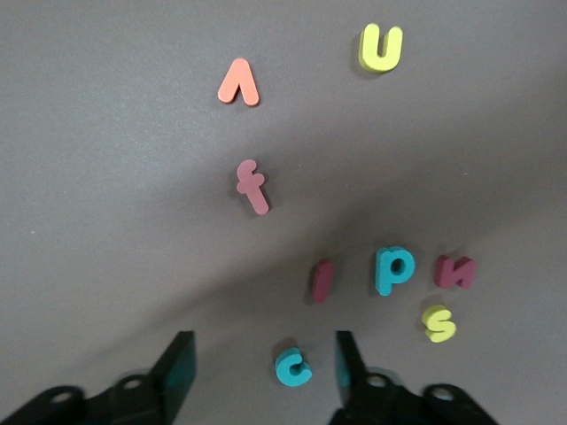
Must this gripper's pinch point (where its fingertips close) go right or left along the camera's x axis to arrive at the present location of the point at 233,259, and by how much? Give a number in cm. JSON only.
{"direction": "left", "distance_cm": 2.3}

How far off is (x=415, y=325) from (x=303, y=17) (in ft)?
0.702

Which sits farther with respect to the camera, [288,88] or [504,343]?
[504,343]

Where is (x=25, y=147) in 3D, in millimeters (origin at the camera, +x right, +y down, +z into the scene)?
(-142, -38, 186)

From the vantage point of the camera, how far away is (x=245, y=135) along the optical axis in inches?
7.90

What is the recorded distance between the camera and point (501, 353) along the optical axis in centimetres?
26.0

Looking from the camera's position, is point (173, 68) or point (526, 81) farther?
point (526, 81)

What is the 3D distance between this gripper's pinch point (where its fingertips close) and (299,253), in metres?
0.071

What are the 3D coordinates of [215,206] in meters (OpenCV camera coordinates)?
(-0.042, -0.006, 0.207)

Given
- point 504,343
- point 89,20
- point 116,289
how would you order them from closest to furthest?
point 89,20, point 116,289, point 504,343

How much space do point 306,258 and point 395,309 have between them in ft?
0.247

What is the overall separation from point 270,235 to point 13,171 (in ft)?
0.485

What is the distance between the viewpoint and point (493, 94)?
0.712 ft

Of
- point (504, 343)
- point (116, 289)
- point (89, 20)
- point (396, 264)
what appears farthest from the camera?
point (504, 343)

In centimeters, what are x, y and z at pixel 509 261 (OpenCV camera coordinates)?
(16.1, 3.3, 24.5)

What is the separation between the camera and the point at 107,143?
19.1 centimetres

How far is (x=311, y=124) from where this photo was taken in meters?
0.205

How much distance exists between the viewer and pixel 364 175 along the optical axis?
21.6cm

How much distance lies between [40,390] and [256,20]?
25.9 centimetres

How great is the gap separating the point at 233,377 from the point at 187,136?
161 mm

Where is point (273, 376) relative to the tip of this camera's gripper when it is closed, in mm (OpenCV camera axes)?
(1, 49, 72)

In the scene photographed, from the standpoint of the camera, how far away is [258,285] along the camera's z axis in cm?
22.1

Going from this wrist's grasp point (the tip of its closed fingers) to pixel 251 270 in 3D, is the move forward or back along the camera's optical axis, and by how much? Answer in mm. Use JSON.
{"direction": "forward", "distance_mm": 54}

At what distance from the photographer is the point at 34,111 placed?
18.3 centimetres

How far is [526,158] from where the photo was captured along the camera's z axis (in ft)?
0.753

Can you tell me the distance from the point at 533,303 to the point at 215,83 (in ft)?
0.894

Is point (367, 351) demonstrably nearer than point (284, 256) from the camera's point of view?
No
